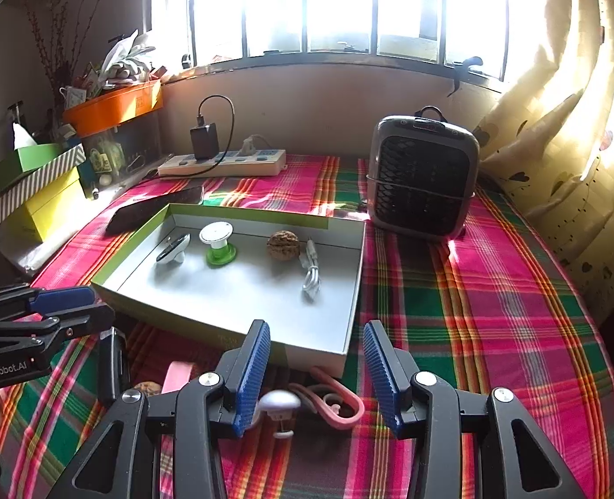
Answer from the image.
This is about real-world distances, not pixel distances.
Straight-line distance, the point at (218, 189) to the point at (474, 127): 508 millimetres.
Seen from the camera, of the point at (286, 233) and the point at (474, 127) the further one is the point at (474, 127).
The z-distance from the camera to the point at (218, 189) is 422 millimetres.
